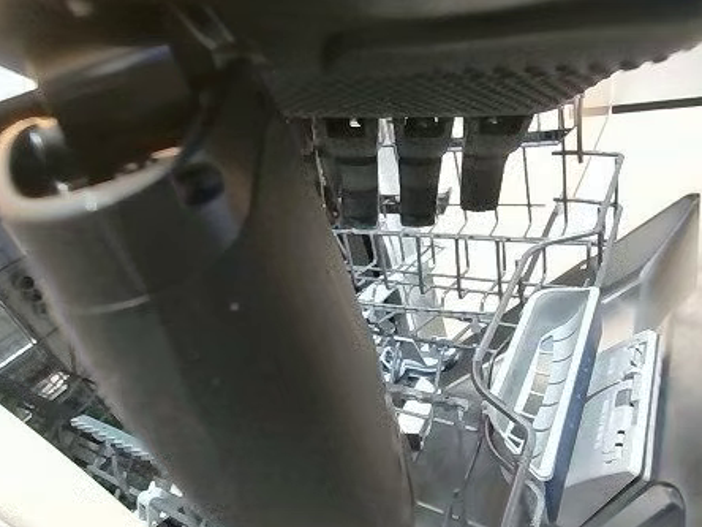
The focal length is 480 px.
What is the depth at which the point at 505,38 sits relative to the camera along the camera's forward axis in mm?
66

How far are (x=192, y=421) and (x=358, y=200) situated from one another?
0.350 feet

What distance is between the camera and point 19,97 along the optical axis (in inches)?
10.32

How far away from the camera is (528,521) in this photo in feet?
0.781

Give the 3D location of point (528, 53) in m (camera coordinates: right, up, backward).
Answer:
(0.025, 0.030, -0.069)

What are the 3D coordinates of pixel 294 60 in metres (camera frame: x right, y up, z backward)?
(-0.007, 0.025, -0.062)

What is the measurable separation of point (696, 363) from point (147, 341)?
316 mm

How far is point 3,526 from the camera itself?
0.608ft

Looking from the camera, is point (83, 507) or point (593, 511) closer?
point (83, 507)

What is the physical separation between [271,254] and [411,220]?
12.7cm

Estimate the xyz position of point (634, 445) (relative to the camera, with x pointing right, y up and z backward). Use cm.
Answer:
(15.9, -10.2, -25.8)

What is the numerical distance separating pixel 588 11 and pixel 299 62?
0.038 meters

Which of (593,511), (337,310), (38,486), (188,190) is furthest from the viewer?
(593,511)

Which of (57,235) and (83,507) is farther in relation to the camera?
(83,507)

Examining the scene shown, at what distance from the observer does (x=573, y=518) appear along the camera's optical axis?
0.872ft

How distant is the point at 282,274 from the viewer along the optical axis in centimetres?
6.2

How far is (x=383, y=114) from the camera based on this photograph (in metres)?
0.085

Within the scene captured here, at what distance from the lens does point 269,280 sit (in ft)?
0.198

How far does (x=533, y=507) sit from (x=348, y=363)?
0.225m

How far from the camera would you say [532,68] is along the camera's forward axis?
7.3 centimetres

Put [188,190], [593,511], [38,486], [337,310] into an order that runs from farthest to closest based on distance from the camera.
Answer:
1. [593,511]
2. [38,486]
3. [337,310]
4. [188,190]

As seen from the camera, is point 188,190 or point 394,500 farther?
point 394,500
